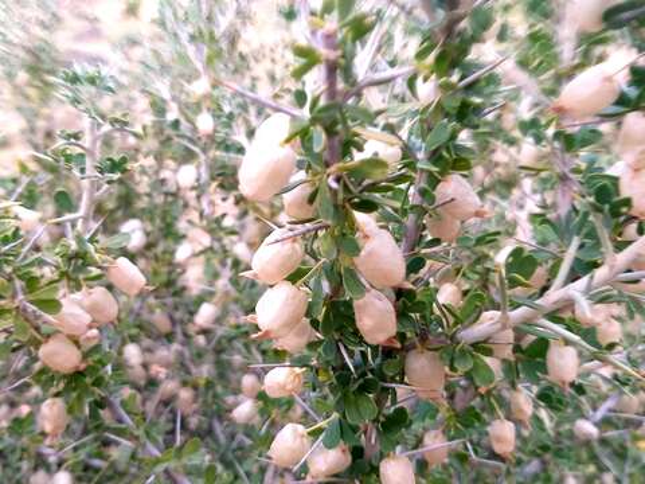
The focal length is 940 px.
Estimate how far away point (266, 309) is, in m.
0.25
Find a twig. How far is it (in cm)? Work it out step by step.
Position in the image: (331, 86)
Edges: (329, 24), (332, 164)
Size in the image = sqrt((332 - 329)**2 + (164 - 24)**2) = 140 px
Physical size ~ 3.1 cm
Distance = focal length * physical size / size in the image = 940 * 3.1 / 140 = 20.8 cm
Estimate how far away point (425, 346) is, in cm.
27.5
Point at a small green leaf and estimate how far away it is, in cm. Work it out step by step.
Position in the image: (367, 168)
Edges: (339, 167), (389, 168)
Size in the image = sqrt((389 - 339)**2 + (168 - 167)**2) = 50 px
Physical size ~ 1.2 cm
Distance = focal length * physical size / size in the image = 940 * 1.2 / 50 = 22.6 cm
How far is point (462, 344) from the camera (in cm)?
26.8
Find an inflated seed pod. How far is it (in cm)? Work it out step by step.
Position in the image: (268, 160)
Edges: (255, 200), (281, 114)
Size in the image = sqrt((281 - 255)**2 + (200 - 114)**2) = 90 px
Physical size ~ 2.2 cm
Distance = focal length * physical size / size in the image = 940 * 2.2 / 90 = 23.0 cm
